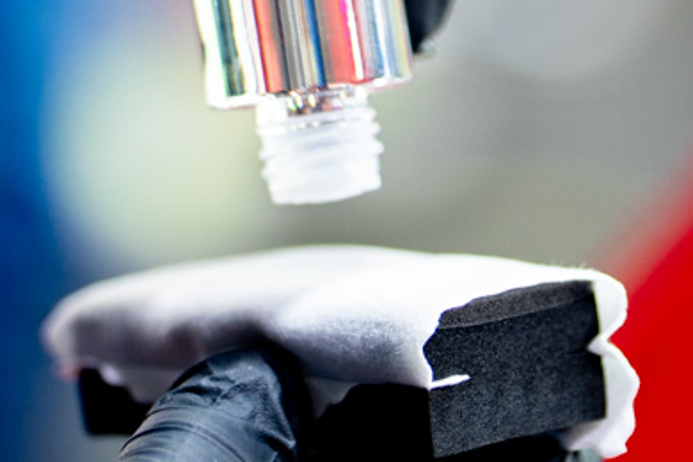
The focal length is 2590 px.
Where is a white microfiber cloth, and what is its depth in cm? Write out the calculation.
Pixel: (315, 318)
Edges: (50, 313), (613, 329)
Size in pixels = √((613 - 50)² + (329 - 313)²) = 563 px
Physical size ≈ 9.4 cm
Distance from the camera = focal length · physical size / size in pixels = 2590 · 9.4 / 563 = 43.2 cm
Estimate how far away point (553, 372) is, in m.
0.420
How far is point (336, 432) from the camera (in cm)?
43.5
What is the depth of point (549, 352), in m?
0.419
